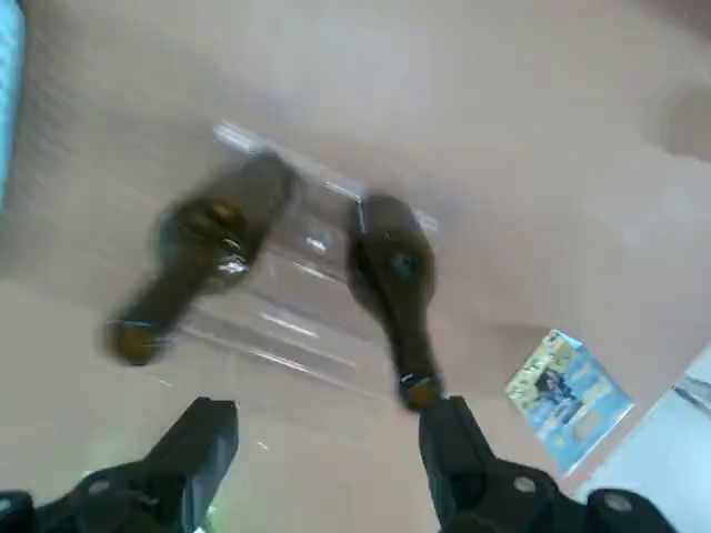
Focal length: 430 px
Of the two, point column 224, row 87 and point column 192, row 347, the one nearest the camera is point column 224, row 87.
Of the two, point column 119, row 20 and point column 59, row 304, the one nearest the camera is point column 119, row 20.
The Euclidean distance from point column 541, row 359 to point column 119, row 20 measures 664 mm.
From the look of it, point column 541, row 359 is 614 mm from the camera.
The distance from point column 621, row 362 to point column 192, row 347 is 633 mm.
